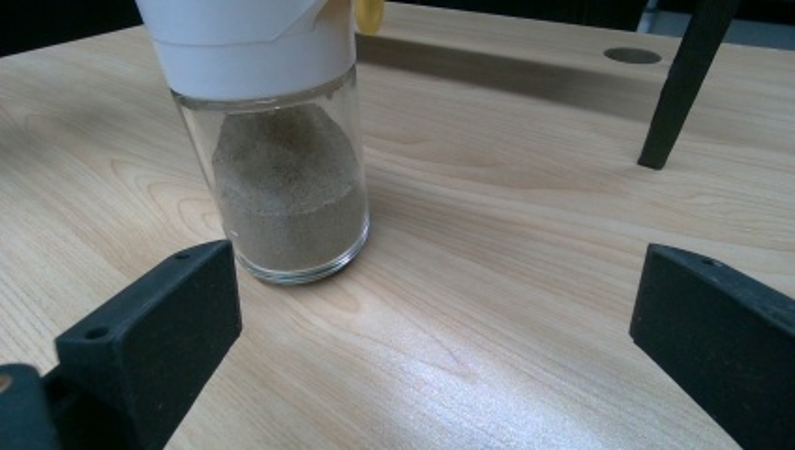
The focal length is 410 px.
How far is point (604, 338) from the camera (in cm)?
14.5
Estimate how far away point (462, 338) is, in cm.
14.6
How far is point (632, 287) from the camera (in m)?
0.164
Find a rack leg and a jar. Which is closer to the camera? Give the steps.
Rack leg: pixel (679, 85), depth ≈ 19.8 cm
Jar: pixel (282, 160), depth ≈ 12.8 cm
Compare the depths: 12.8 < 19.8
Answer: jar
